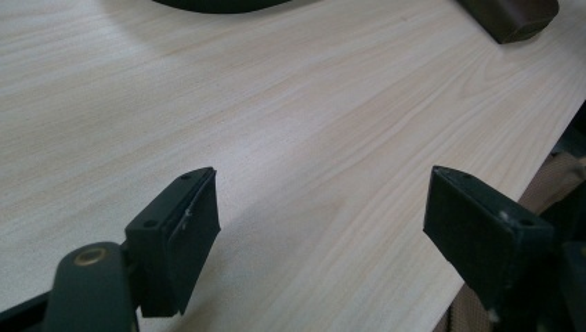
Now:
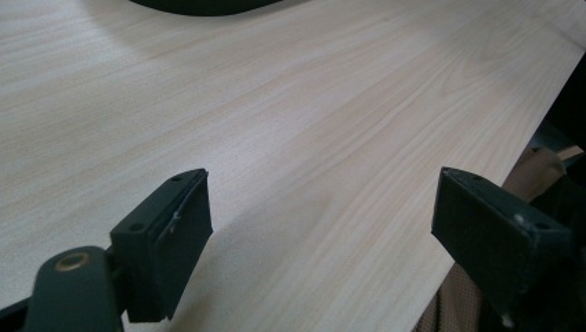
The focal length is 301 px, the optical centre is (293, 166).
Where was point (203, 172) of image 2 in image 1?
[212, 170]
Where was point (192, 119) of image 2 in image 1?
[204, 118]
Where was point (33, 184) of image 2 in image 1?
[45, 180]
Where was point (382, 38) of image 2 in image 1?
[399, 37]
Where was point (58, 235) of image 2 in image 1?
[68, 232]
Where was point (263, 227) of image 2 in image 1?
[272, 230]
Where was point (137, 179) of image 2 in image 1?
[147, 177]
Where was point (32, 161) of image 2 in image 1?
[45, 157]
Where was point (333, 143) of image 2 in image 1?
[347, 145]
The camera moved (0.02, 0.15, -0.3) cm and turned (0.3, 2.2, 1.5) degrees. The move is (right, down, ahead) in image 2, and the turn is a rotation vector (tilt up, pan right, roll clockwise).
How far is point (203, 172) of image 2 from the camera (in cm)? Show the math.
Match in image 1: (212, 170)
Lens distortion: small
Corrected for the turn = (212, 170) rotated by (-0.3, -2.2, -1.5) degrees = (200, 174)
Shift in x = 200 − 203 = -3 px, too small to triangulate
Depth by eye ≈ 9.8 cm
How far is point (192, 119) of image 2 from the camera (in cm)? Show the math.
Match in image 1: (204, 118)
Lens distortion: small
Corrected for the turn = (204, 118) rotated by (-0.3, -2.2, -1.5) degrees = (190, 122)
Shift in y = 122 − 119 = 3 px, too small to triangulate
Depth by eye ≈ 15.5 cm
